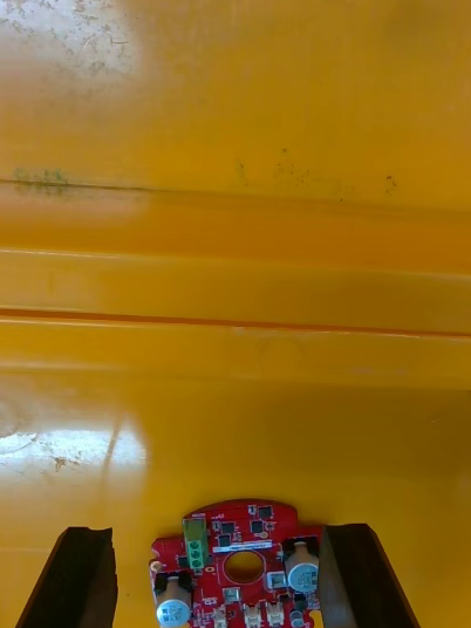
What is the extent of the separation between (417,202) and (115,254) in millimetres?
114

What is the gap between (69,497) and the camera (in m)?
0.208

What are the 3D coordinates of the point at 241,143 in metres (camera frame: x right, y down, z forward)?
(0.002, -0.057, 0.154)

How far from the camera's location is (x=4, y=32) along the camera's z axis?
13.8 centimetres

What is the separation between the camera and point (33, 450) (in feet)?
0.645

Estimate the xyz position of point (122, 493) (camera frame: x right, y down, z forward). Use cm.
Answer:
(-5.2, 8.3, 20.8)

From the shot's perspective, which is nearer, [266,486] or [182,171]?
[182,171]

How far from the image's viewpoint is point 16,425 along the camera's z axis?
0.191m

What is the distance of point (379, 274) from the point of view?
0.106m

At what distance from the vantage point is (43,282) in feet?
0.335

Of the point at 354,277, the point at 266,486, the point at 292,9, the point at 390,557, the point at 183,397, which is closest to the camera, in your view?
the point at 354,277

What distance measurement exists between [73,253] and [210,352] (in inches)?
1.51

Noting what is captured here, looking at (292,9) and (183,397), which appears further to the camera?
(183,397)

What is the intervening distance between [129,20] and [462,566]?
11.35 inches

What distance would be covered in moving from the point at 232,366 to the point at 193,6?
0.109m

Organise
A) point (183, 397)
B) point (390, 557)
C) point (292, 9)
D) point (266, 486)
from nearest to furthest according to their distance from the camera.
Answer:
point (292, 9) → point (183, 397) → point (266, 486) → point (390, 557)

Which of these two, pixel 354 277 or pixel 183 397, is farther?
pixel 183 397

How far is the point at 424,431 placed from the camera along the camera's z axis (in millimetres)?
205

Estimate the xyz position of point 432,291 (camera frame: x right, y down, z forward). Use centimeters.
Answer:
(4.6, -0.5, 10.8)

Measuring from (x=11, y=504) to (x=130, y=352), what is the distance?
149 mm

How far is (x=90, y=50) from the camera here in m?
0.141

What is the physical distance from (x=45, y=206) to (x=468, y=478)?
0.710 feet

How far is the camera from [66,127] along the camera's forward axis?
0.149 metres
